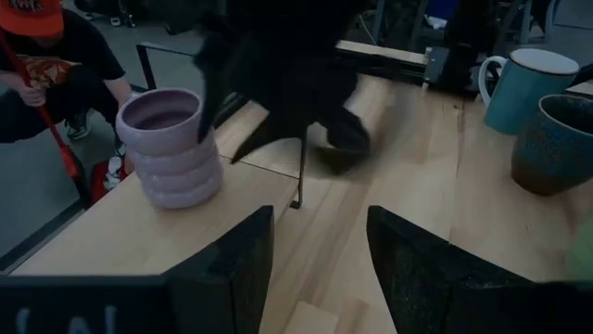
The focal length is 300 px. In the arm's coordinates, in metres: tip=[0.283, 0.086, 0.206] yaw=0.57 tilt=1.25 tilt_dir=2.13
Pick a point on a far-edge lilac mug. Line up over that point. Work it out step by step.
Far-edge lilac mug: at (170, 147)
Where the gripper would land: below the picture
Gap right in the picture: about -0.124 m
Gap up in the picture: about 0.150 m
Picture right, in the arm's axes = (cos(yaw), sin(yaw)) = (cos(0.57), sin(0.57)) = (0.842, 0.540)
Picture up, in the arm's axes = (-sin(yaw), cos(yaw)) = (-0.540, 0.842)
Move = gap right * picture right + gap up * picture up = -0.124 * (0.842, 0.540) + 0.150 * (-0.540, 0.842) = (-0.185, 0.059) m
Target = tip + move = (0.283, 0.086) + (-0.185, 0.059) = (0.098, 0.145) m
Length of the move = sqrt((-0.185)^2 + 0.059^2) = 0.194 m
Lined up to begin with (within 0.02 m)? 0.194 >= 0.02, so no
